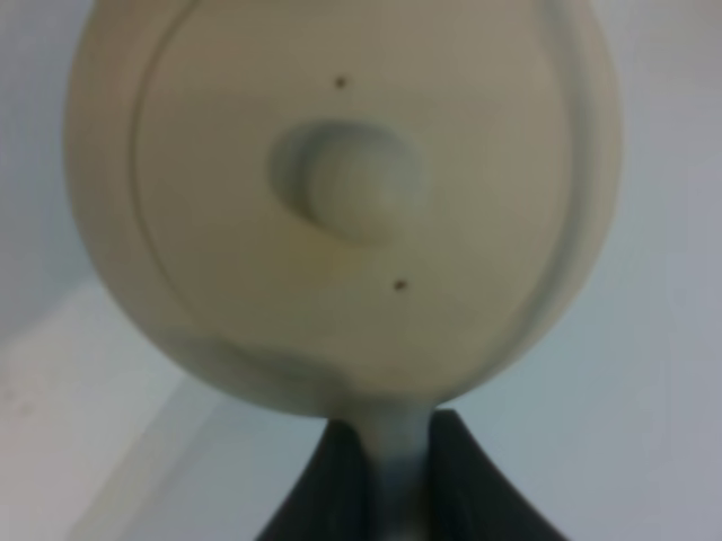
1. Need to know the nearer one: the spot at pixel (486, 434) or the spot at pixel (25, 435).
The spot at pixel (25, 435), I think.
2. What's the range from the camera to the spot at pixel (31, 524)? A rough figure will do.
I'd estimate 263 mm.
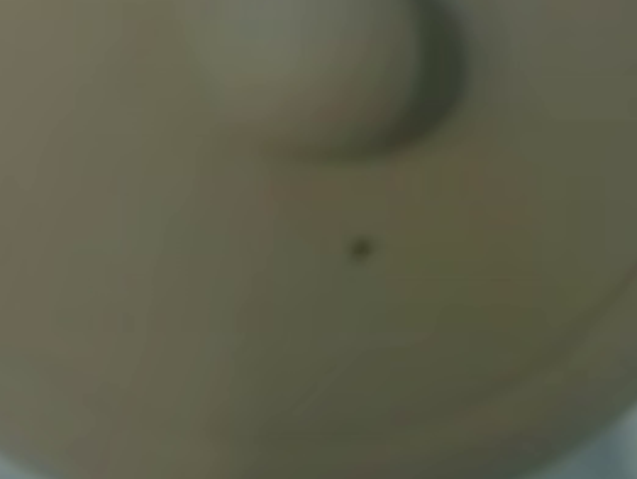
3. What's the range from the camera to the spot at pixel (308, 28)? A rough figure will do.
I'd estimate 127 mm.
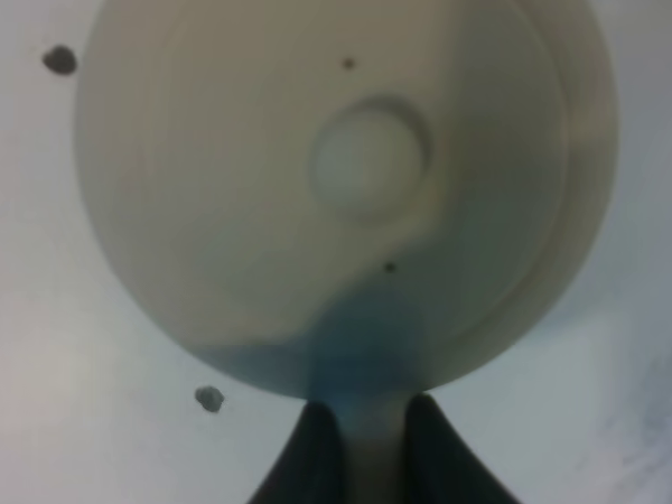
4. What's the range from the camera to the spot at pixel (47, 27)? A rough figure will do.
I'd estimate 161 mm.
